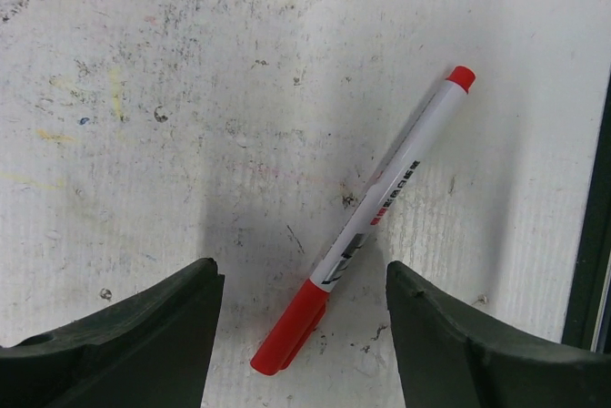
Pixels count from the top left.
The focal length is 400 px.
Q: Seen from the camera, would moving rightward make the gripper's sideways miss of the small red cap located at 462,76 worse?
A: No
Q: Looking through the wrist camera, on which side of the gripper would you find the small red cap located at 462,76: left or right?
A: Right
